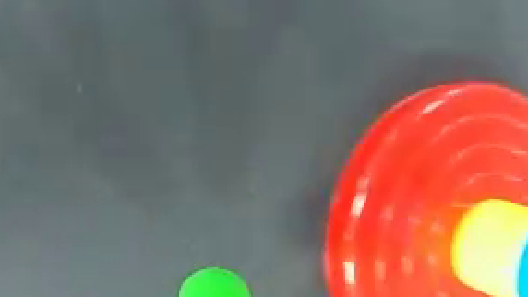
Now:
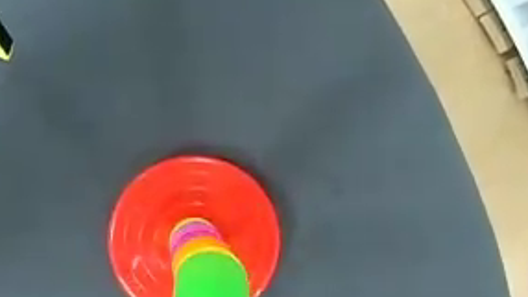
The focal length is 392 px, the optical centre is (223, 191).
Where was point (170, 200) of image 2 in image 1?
[469, 148]
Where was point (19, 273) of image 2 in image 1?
[105, 225]
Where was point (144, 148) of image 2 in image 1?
[420, 42]
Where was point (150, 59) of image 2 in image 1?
out of view
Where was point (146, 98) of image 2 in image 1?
out of view
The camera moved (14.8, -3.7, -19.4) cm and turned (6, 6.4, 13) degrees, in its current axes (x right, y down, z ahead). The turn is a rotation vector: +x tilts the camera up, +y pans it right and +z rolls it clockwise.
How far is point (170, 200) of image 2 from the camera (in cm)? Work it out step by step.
Same point in image 1: (469, 148)
Lens distortion: too large to triangulate
Depth by eye: about 37.5 cm
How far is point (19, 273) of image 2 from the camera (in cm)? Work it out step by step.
Same point in image 1: (105, 225)
Lens distortion: too large to triangulate
Depth by eye: about 37.8 cm
